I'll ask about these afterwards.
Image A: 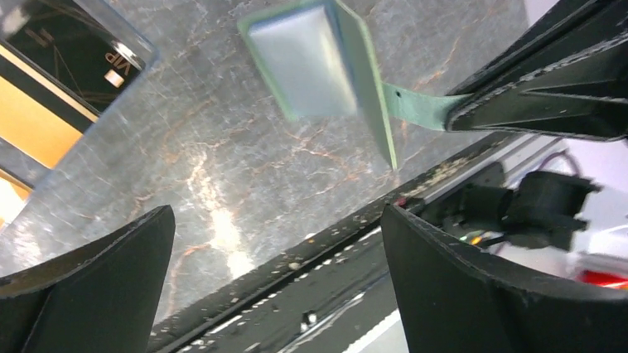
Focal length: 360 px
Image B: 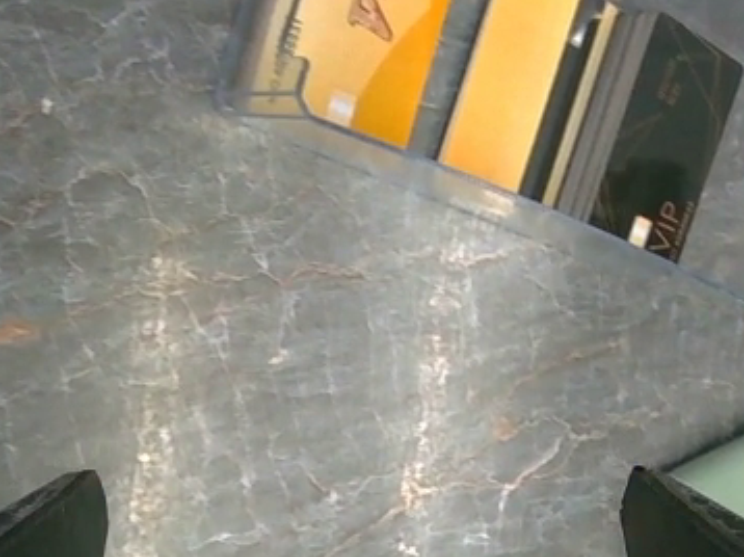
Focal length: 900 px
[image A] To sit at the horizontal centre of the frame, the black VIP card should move right.
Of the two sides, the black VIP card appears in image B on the right.
